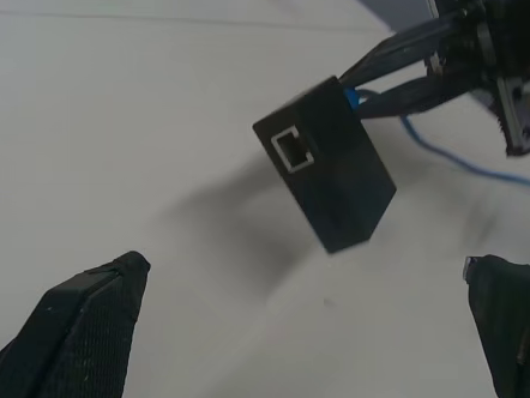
- the small black box end-to-end length: 5.8cm.
